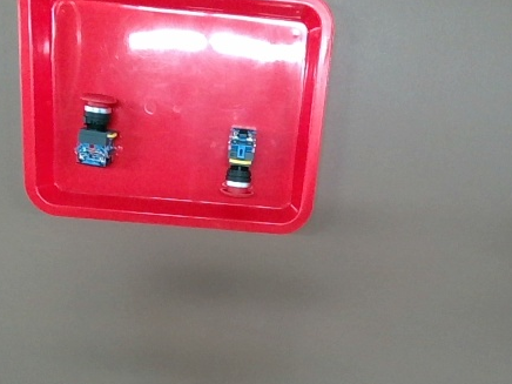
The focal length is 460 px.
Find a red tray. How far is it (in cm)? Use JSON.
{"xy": [177, 95], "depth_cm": 52.2}
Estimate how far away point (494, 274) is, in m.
0.583
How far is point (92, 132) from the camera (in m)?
0.500
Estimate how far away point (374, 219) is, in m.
0.563
